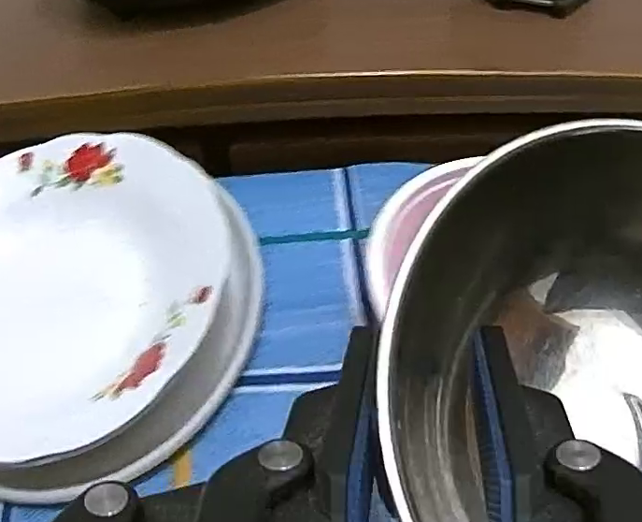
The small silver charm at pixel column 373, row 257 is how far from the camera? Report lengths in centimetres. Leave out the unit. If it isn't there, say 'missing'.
missing
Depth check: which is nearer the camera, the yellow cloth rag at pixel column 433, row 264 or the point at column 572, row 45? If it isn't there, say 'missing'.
missing
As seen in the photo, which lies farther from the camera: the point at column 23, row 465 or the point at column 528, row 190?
point at column 23, row 465
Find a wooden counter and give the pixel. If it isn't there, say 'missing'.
column 378, row 30
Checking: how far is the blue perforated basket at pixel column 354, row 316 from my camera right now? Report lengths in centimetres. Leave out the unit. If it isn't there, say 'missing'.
missing
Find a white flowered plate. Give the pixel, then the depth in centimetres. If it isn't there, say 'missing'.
column 42, row 292, 26.2 cm
